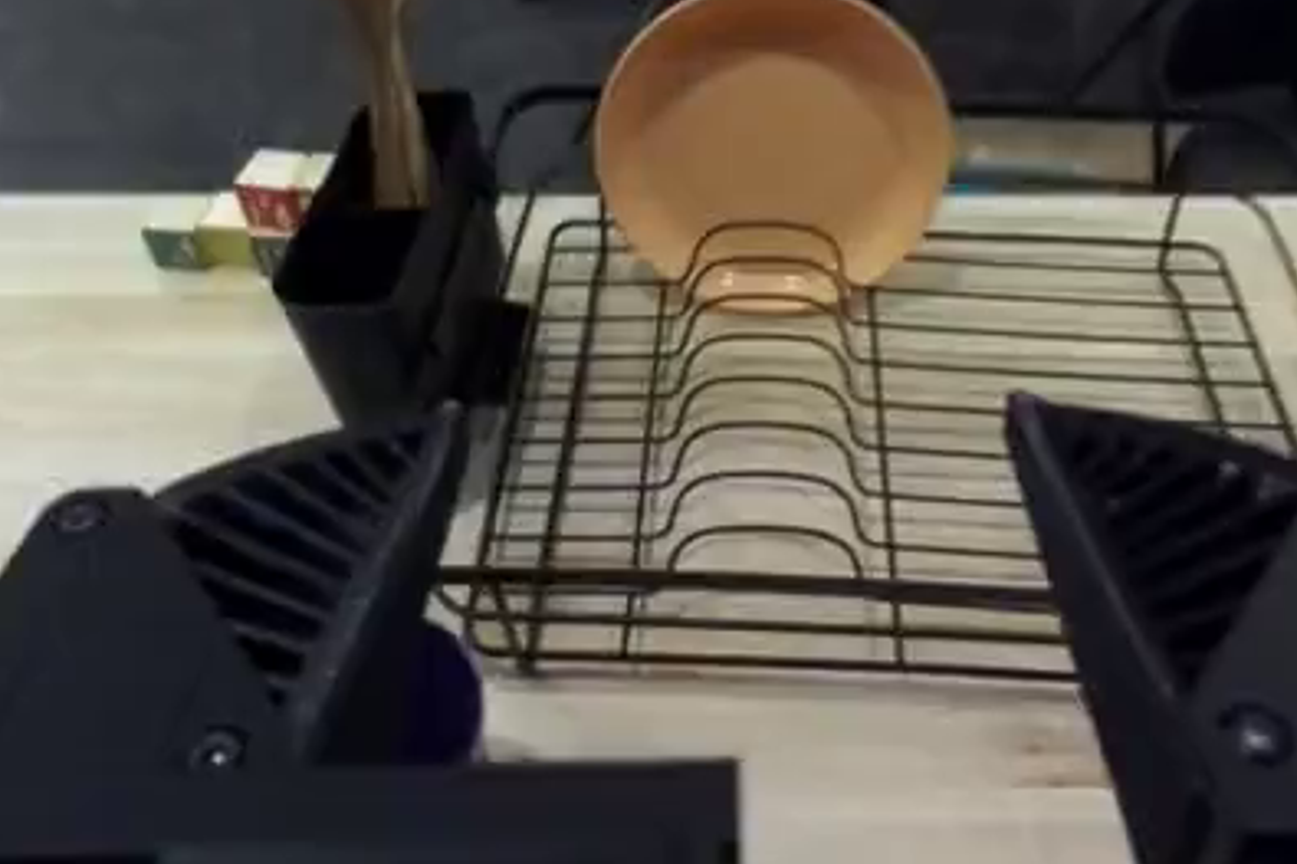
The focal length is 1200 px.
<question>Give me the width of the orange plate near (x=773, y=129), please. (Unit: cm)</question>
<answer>17.1</answer>
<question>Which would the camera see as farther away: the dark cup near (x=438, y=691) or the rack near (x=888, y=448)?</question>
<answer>rack</answer>
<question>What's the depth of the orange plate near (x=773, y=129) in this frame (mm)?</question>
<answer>603</answer>
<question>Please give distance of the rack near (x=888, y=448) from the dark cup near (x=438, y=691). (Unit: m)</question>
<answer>0.258</answer>
